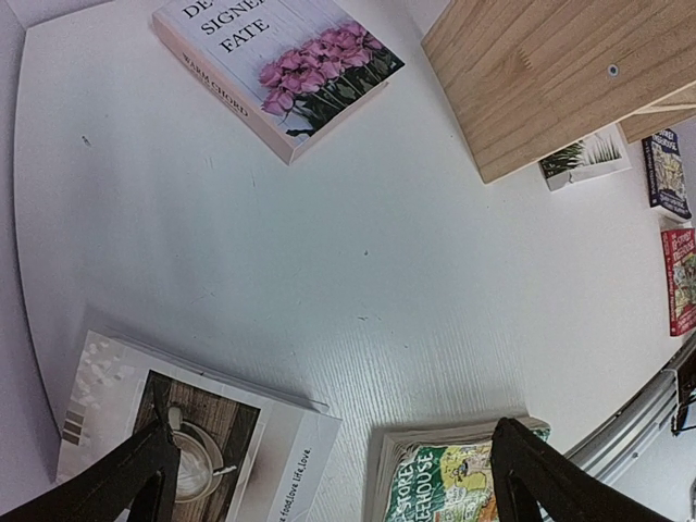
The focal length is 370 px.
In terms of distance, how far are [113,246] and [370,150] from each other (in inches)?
10.54

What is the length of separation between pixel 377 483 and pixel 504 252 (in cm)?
28.3

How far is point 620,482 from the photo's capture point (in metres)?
0.396

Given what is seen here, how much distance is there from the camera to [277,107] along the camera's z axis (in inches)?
12.09

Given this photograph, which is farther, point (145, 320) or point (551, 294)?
point (551, 294)

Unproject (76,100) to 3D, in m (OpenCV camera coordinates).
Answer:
(-0.275, -0.162, 0.300)

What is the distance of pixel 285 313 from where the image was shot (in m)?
0.328

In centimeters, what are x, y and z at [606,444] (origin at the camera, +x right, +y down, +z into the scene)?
(39.5, 27.9, 39.7)

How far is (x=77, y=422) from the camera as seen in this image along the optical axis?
0.753 feet

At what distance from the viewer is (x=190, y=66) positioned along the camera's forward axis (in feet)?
1.055

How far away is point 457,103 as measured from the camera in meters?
0.391

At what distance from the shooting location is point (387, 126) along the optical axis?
378 mm

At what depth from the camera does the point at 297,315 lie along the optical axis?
1.082 ft

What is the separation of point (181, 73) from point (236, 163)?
123mm

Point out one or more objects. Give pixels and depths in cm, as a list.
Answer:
- green paperback (446,477): 31.4 cm
- coffee book (207,435): 25.9 cm

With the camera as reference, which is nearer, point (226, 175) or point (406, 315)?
point (226, 175)

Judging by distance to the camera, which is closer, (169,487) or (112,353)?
(169,487)

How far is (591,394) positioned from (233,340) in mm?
471
